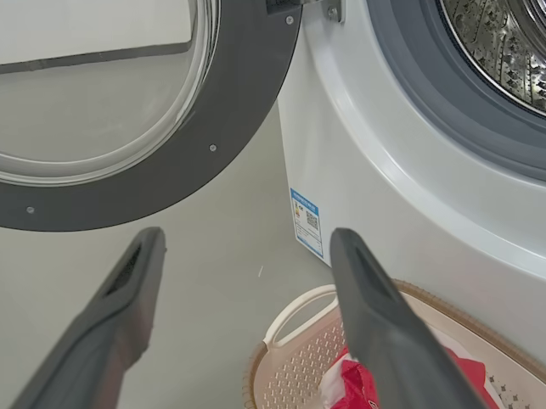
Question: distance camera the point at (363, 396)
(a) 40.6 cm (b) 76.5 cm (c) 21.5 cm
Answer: (a)

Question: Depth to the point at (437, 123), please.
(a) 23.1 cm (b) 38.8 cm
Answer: (b)

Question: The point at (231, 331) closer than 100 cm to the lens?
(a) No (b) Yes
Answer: (b)

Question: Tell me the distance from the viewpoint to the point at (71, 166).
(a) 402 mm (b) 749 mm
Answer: (a)

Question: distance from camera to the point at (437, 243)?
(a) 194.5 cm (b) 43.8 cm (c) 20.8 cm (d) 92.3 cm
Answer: (b)

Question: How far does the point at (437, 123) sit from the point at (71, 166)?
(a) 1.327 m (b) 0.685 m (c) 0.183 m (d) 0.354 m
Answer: (d)

